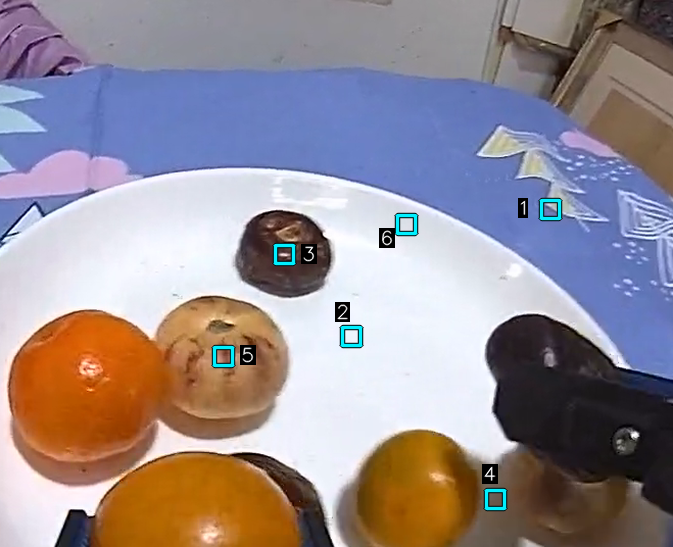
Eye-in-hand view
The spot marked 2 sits 25.9 cm from the camera.
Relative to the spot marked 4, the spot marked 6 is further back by 9.7 cm.
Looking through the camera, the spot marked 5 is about 18.4 cm away.
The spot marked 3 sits 26.1 cm from the camera.
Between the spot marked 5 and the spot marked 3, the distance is 8.5 cm.
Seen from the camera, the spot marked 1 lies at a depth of 42.6 cm.
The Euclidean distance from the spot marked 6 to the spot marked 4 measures 14.1 cm.
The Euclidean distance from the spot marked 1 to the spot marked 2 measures 23.4 cm.
